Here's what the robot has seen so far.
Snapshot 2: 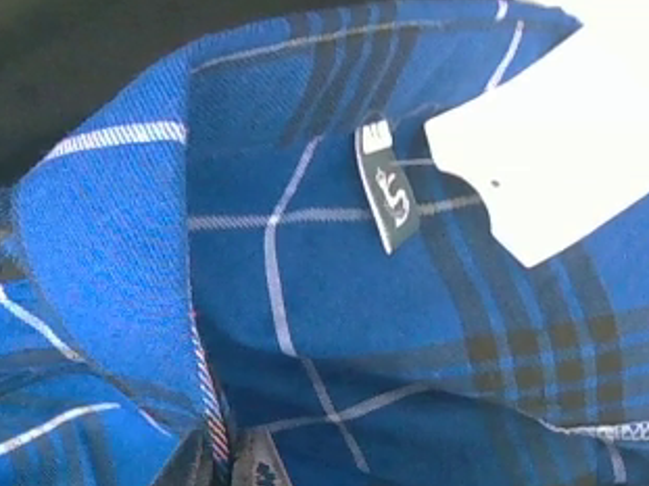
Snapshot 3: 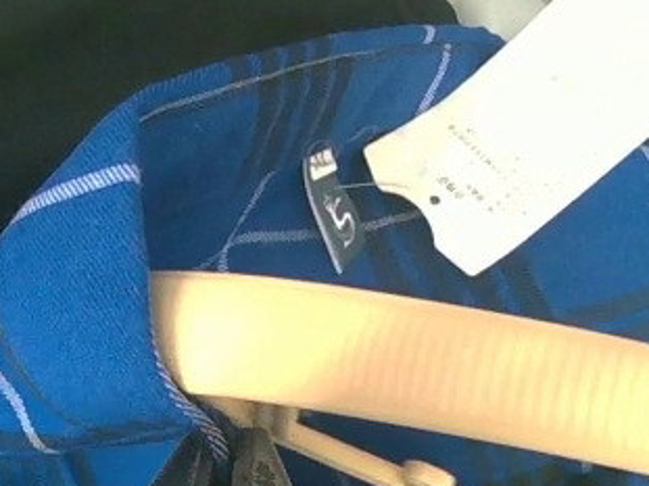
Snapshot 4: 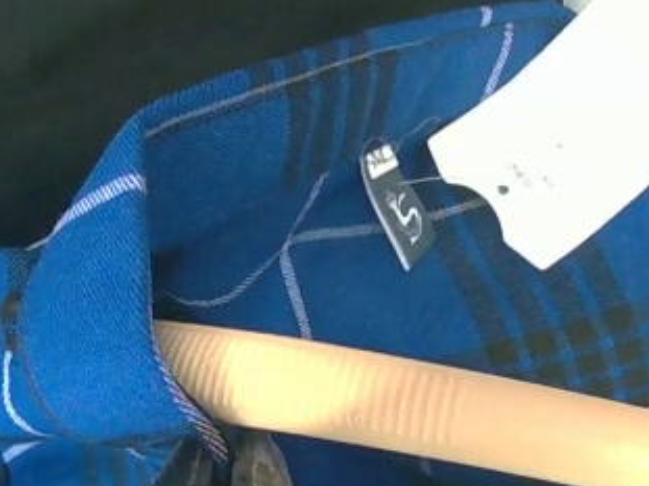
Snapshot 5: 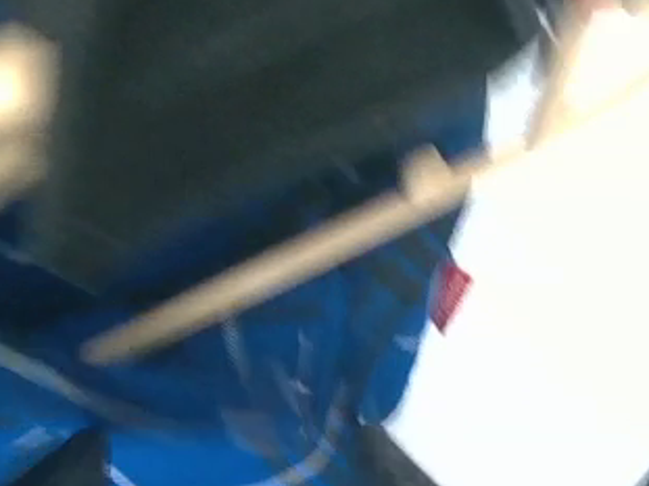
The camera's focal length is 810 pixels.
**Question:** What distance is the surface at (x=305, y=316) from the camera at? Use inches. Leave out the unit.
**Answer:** 8.9

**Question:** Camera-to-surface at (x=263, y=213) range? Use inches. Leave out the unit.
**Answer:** 8.3

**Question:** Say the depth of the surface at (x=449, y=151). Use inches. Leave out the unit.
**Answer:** 8.7

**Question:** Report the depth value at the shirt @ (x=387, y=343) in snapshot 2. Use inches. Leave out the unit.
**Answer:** 8.7

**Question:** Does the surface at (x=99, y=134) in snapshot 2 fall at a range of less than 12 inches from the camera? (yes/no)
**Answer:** Yes

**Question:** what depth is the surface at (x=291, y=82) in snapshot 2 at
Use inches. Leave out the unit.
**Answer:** 7.5

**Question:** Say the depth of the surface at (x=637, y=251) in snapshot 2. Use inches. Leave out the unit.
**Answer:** 8.5

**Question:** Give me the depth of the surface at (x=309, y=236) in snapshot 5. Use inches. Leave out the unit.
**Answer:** 8.0

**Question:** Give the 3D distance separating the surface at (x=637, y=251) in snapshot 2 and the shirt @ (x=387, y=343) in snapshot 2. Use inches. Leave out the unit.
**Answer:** 2.7

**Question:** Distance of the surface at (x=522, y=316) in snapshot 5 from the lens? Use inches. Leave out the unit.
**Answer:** 12.2

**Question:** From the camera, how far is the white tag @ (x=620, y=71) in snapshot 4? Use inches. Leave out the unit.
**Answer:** 9.2

